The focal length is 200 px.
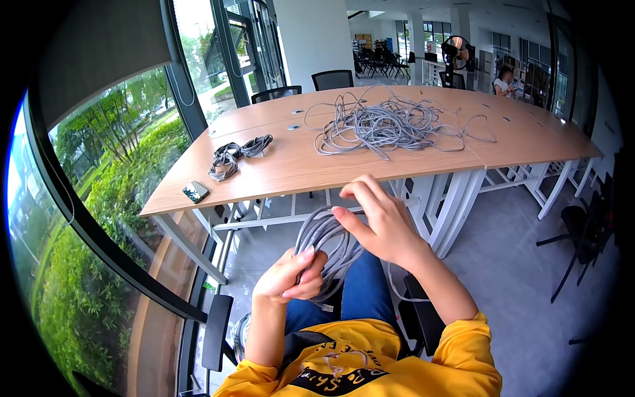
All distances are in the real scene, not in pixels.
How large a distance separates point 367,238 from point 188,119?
60.82 inches

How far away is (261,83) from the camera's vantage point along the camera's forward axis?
10.998ft

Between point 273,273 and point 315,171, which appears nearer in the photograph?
point 273,273

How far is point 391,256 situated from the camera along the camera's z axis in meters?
0.227

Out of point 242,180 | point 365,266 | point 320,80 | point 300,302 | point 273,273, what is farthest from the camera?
point 320,80

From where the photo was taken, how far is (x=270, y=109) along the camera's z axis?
152.8cm

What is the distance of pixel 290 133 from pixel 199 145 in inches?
23.58

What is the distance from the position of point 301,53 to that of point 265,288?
94.99 inches

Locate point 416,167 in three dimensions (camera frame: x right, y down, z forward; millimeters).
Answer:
(311, -99, 590)

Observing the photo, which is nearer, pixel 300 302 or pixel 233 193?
pixel 300 302

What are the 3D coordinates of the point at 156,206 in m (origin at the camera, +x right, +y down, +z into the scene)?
(-0.667, 0.033, 0.648)

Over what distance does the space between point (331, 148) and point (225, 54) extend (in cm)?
232.5

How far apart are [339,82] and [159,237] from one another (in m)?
2.407

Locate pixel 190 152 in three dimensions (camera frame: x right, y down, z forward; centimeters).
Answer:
(-74.5, -26.8, 99.9)

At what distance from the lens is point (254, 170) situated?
70.9 cm

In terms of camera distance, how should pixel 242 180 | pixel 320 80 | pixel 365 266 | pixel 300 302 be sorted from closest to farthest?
1. pixel 300 302
2. pixel 365 266
3. pixel 242 180
4. pixel 320 80

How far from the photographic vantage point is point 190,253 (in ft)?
3.261

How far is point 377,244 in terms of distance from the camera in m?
0.223

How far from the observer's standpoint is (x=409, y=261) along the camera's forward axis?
0.226m

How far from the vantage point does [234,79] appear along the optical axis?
210.1 centimetres

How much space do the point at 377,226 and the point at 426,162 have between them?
508 millimetres

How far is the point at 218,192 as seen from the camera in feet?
2.112

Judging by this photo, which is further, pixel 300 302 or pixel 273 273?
pixel 300 302
